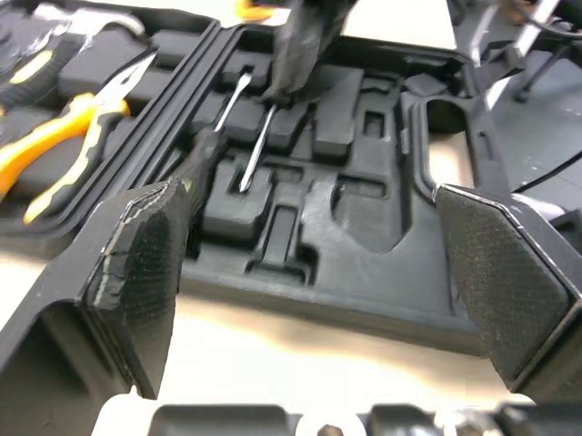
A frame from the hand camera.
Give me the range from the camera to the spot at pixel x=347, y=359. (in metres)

0.145 m

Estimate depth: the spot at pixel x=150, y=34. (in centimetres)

30.6 cm

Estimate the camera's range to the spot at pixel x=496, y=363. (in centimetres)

7.4 cm

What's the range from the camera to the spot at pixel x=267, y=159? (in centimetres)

21.5 cm

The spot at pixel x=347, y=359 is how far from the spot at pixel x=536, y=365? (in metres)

0.089 m

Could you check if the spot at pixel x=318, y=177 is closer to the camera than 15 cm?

no

